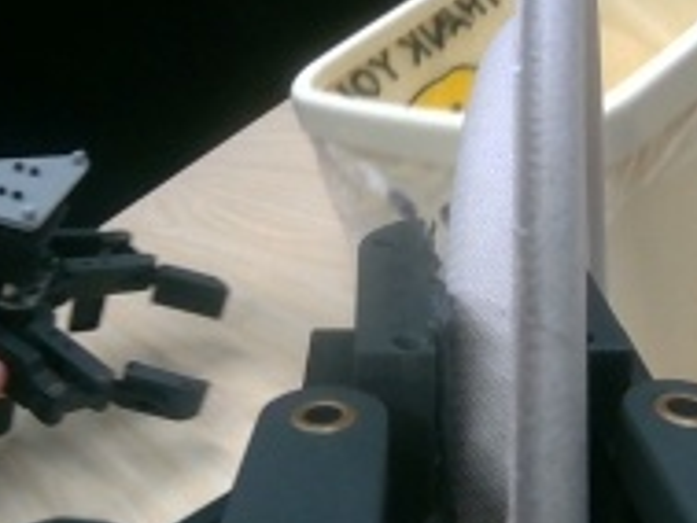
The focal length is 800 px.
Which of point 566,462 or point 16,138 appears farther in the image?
point 16,138

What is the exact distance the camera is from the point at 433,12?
1.193 ft

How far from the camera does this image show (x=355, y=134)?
0.28 metres

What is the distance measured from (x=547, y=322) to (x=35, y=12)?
4.307 feet

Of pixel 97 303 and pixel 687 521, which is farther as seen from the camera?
pixel 97 303

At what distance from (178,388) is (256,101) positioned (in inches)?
46.58

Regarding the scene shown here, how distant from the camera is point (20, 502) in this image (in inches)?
16.32

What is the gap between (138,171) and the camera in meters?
1.38

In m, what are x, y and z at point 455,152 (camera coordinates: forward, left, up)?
(0.249, -0.034, 0.034)

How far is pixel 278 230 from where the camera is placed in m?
0.54

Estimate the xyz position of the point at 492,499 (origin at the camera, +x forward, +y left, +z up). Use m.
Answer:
(0.080, -0.014, -0.023)

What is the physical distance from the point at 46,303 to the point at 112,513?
0.342 feet

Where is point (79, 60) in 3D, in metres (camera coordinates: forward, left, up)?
(1.280, 0.427, 0.321)

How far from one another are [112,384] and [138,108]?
1064 millimetres

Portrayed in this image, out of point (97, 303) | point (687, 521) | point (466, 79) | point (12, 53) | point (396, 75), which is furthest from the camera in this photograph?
point (12, 53)

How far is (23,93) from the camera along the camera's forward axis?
1.24 m

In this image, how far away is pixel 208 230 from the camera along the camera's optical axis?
579 mm

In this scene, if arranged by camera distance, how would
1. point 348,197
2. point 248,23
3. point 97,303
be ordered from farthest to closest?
point 248,23 > point 97,303 > point 348,197

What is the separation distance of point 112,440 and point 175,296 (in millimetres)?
81

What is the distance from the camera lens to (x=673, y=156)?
238 mm

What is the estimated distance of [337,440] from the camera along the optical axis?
0.07 m

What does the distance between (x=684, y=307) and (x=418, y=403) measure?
0.738 feet

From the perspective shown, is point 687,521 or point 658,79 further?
point 658,79
